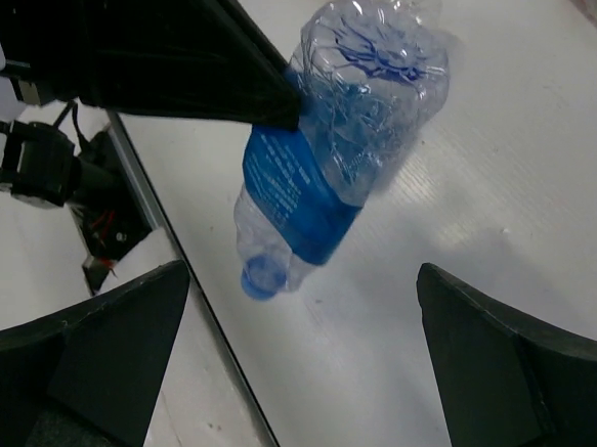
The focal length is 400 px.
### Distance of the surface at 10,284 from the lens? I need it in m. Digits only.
0.642

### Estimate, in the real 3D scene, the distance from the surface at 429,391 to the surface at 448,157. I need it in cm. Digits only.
20.2

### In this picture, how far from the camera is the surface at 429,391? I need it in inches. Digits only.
12.7

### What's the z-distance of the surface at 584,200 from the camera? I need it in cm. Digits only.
29.7

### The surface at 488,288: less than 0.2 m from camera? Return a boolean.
False

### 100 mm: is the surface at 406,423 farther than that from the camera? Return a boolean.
True

